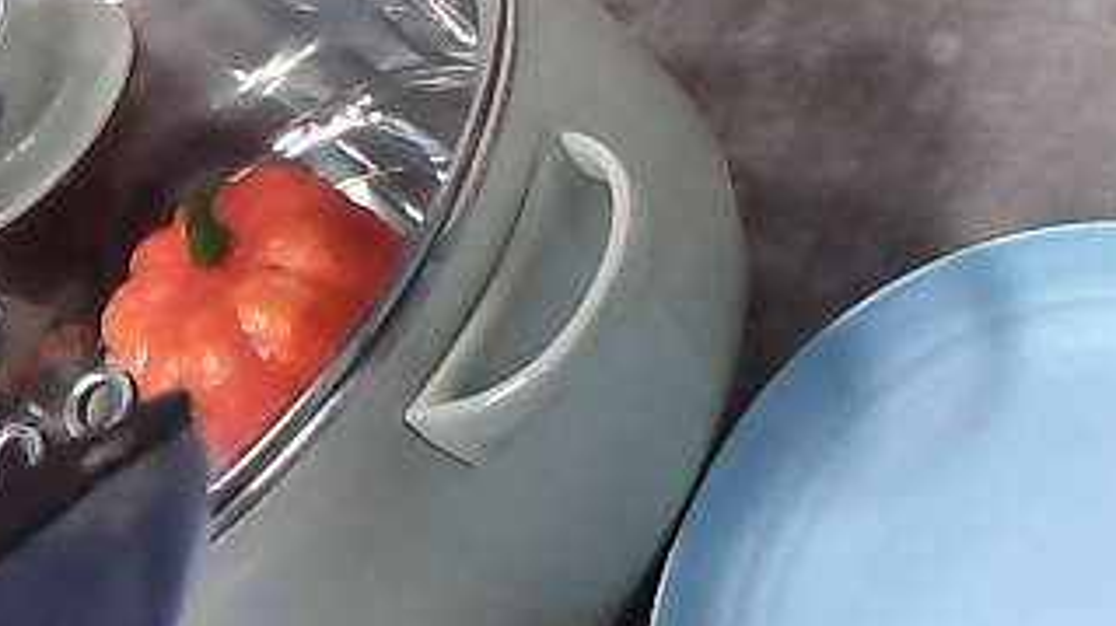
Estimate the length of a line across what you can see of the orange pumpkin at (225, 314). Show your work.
Physical span ≈ 7.0 cm
Edges: (146, 394), (343, 196)
Span in the image = √((343 - 146)² + (394 - 196)²) = 279 px
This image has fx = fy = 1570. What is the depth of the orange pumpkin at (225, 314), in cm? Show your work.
Depth = focal length · physical span / span in the image = 1570 · 7.0 / 279 = 39.4 cm
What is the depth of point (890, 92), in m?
0.474
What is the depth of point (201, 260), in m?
0.410
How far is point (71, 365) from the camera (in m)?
0.474
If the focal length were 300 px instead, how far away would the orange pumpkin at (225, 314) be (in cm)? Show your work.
Depth = focal length · physical span / span in the image = 300 · 7.0 / 279 = 7.5 cm
